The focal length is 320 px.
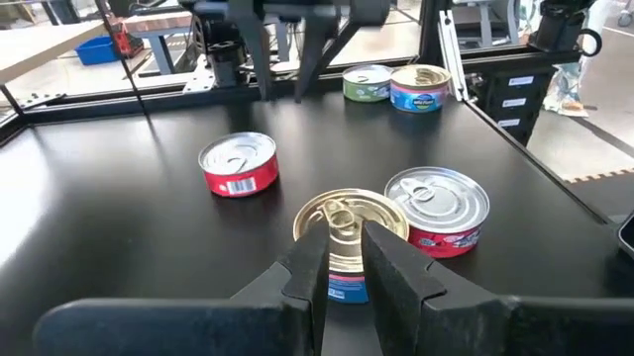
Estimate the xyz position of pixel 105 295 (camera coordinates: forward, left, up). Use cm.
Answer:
(25.5, 17.2, -9.2)

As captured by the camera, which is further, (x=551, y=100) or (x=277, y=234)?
(x=551, y=100)

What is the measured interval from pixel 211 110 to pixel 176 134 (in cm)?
8.1

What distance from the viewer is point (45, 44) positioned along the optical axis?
1.201ft

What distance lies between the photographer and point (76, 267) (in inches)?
11.08

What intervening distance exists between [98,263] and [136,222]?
0.05 metres

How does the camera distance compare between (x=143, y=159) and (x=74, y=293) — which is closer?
(x=74, y=293)

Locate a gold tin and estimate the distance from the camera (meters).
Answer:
(349, 220), 0.247 meters

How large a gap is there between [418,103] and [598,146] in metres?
1.92

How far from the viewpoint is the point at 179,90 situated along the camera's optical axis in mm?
579

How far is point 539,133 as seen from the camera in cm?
191.6

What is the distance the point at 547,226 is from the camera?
10.90 inches

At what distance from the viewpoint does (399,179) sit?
0.977ft

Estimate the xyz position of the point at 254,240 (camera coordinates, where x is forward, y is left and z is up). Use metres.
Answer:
(0.291, 0.059, -0.054)

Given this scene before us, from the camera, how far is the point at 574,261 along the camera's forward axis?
0.25 meters

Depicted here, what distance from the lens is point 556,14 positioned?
1.798 feet

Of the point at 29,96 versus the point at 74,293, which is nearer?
the point at 74,293

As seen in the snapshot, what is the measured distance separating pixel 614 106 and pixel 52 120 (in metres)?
2.89
